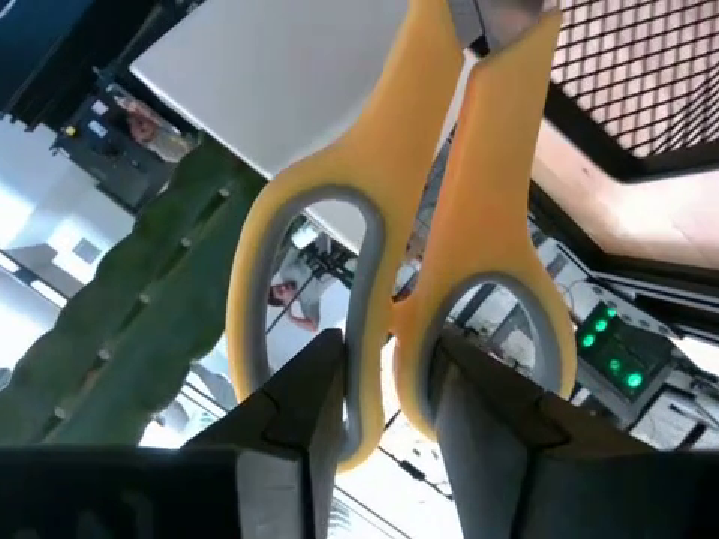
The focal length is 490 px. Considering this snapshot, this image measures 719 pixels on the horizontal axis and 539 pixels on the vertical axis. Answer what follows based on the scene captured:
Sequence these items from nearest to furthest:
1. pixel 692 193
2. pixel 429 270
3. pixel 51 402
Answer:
pixel 429 270 → pixel 51 402 → pixel 692 193

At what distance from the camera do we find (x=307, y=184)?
3.68 inches

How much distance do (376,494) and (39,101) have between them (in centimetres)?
377.0

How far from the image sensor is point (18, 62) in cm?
324.4

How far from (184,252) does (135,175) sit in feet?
11.73

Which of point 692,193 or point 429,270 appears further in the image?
point 692,193

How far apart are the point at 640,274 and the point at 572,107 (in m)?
0.17

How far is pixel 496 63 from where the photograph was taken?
0.10 m

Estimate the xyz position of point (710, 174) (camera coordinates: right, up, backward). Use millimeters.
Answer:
(156, 42, -221)

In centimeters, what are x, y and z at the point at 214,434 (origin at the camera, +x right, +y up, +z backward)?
(-1.9, -2.2, -6.2)

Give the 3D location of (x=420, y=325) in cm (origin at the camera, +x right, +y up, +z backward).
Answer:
(1.2, -1.1, -9.9)

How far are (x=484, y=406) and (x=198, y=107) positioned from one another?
0.15 m

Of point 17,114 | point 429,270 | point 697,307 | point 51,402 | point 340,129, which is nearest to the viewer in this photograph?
point 429,270

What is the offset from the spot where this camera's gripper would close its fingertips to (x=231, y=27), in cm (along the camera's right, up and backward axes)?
(-5.5, 11.2, -7.3)

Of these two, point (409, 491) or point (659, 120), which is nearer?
point (659, 120)

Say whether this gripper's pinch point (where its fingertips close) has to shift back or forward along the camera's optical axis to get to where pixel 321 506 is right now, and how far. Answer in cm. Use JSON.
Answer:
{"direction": "back", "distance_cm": 3.2}

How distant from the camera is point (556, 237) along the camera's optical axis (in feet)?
1.27

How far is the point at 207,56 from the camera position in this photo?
18.2 centimetres

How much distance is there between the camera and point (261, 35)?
183 mm

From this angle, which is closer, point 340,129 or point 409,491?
point 340,129

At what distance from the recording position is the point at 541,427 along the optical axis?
67 millimetres

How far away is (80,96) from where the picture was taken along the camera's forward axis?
11.052 feet

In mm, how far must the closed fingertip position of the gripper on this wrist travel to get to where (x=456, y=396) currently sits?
25

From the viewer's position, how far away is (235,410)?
6.8cm

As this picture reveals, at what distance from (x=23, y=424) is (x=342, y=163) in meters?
0.20

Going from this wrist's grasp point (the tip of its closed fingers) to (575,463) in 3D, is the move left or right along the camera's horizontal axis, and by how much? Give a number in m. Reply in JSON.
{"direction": "right", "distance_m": 0.019}

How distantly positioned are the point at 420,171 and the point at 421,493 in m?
4.00
